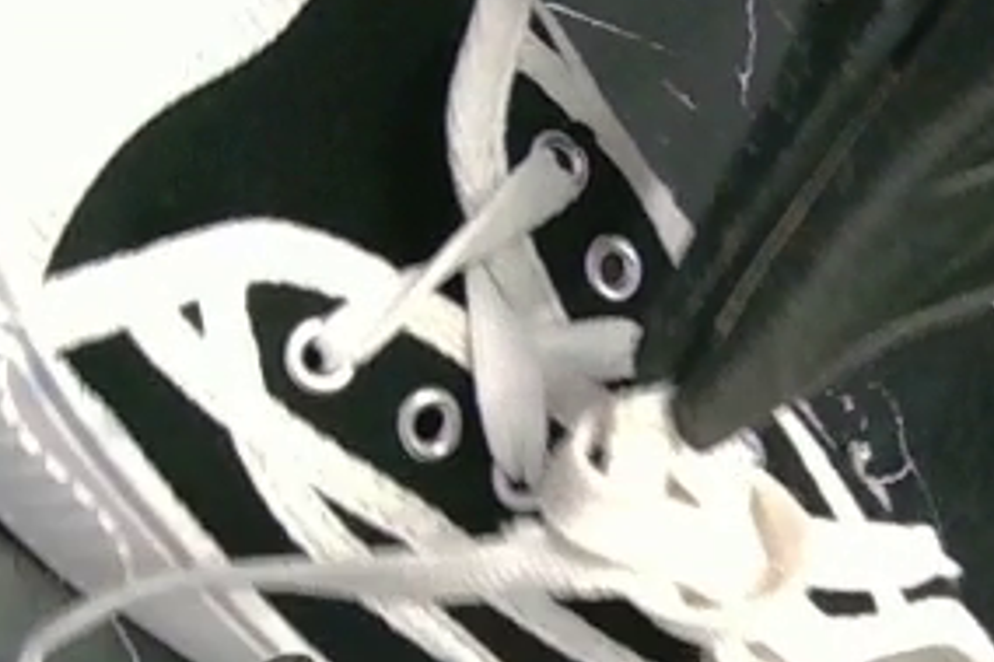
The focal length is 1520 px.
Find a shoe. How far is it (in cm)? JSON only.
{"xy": [232, 211], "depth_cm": 17.4}
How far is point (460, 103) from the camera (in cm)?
18.8
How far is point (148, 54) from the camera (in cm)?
16.4
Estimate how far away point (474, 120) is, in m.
0.188
